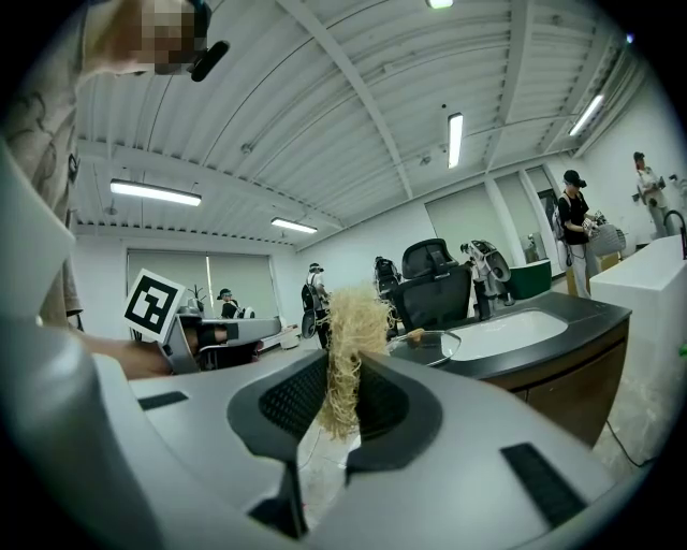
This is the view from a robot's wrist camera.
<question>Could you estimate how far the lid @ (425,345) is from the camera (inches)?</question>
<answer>21.7in</answer>
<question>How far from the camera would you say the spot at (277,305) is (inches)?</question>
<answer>168.6in</answer>
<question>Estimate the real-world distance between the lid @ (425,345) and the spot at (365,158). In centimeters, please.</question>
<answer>257.4cm</answer>
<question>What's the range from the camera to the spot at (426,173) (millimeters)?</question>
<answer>2740mm</answer>
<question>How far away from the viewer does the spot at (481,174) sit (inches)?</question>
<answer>102.7in</answer>
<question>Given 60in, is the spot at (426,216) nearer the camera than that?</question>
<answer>no</answer>
